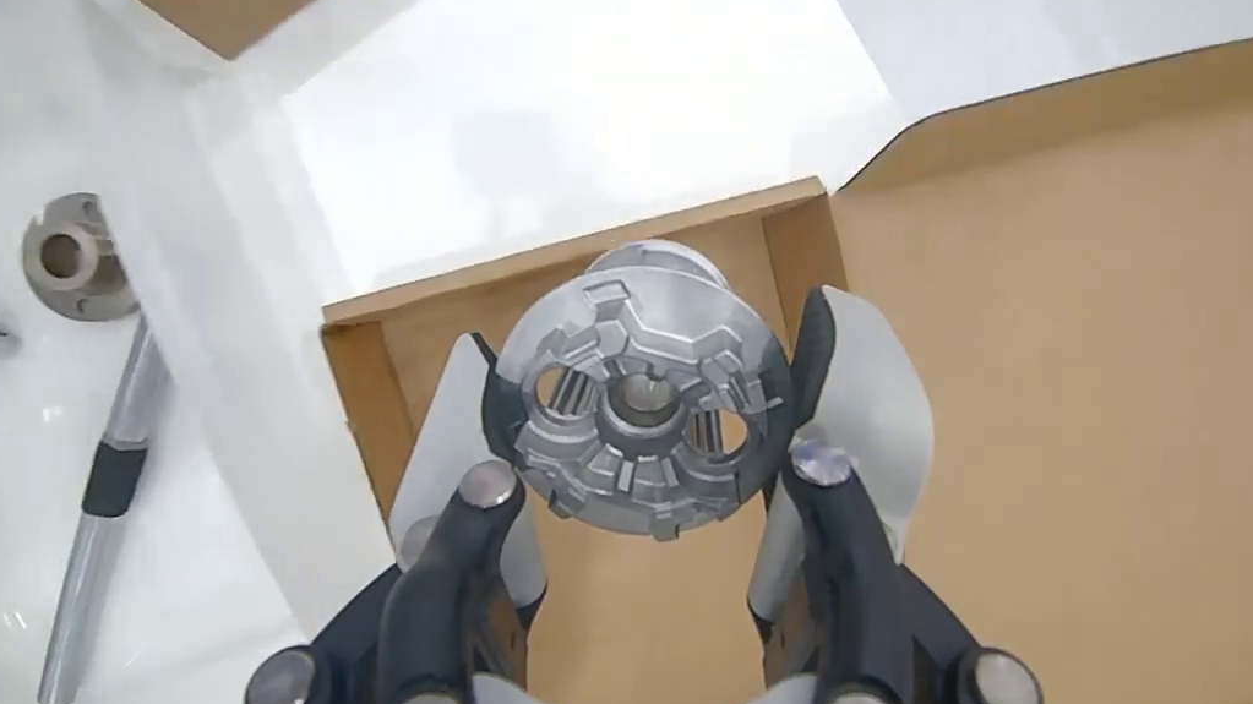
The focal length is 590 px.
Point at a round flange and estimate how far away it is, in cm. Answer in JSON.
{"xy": [71, 266], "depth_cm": 24.6}
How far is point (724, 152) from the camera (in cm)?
31.3
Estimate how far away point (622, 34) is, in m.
0.299
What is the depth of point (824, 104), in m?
0.321
